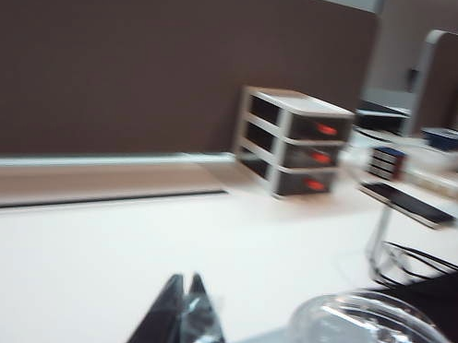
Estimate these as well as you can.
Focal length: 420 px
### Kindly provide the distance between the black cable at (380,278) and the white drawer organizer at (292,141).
About 0.240 m, straight-line.

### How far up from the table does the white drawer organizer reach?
It's 0.155 m tall.

